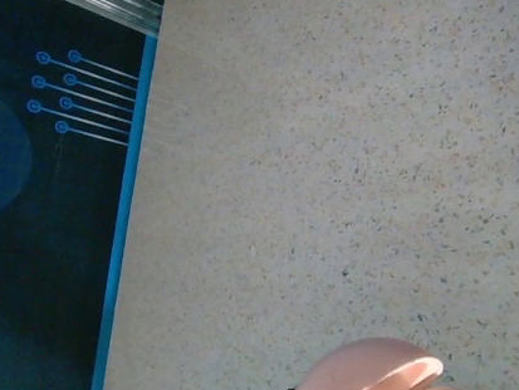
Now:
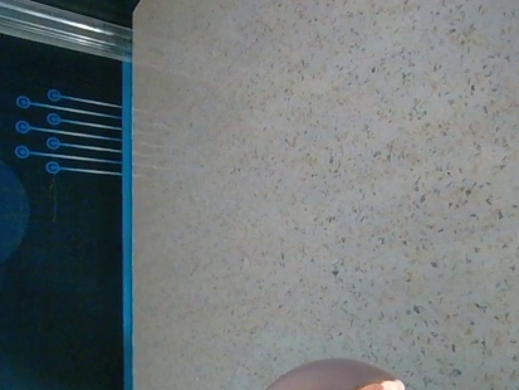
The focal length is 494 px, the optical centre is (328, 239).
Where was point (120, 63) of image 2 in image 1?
[143, 36]
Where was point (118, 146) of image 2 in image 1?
[129, 117]
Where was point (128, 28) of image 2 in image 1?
[159, 4]
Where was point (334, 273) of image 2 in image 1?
[344, 274]
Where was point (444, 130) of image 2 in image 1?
[471, 162]
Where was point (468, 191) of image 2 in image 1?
[485, 220]
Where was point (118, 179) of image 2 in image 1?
[124, 149]
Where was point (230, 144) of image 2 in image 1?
[254, 136]
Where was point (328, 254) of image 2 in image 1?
[340, 256]
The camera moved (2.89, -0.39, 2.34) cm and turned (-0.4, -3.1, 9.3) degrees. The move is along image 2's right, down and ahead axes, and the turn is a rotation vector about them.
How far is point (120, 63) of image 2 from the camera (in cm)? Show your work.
Match in image 1: (143, 36)
Lens distortion: small
Corrected for the turn = (143, 36) rotated by (0.4, 3.1, -9.3) degrees = (143, 66)
Parallax in x = 143 − 120 = 23 px
Pixels from centre = 143 − 328 = -185 px
Depth = (focal length × move right − pixels from centre × move ahead) / parallax = (494 × 2.89 − (-185) × 2.34) / 23 = (1427.66 − (-432.9)) / 23 = 1860.56 / 23 = 80.9 cm
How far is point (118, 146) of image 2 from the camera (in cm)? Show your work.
Match in image 1: (129, 117)
Lens distortion: small
Corrected for the turn = (129, 117) rotated by (0.4, 3.1, -9.3) degrees = (142, 147)
Parallax in x = 142 − 118 = 24 px
Pixels from centre = 142 − 328 = -186 px
Depth = (focal length × move right − pixels from centre × move ahead) / parallax = (494 × 2.89 − (-186) × 2.34) / 24 = (1427.66 − (-435.24)) / 24 = 1862.9 / 24 = 77.6 cm
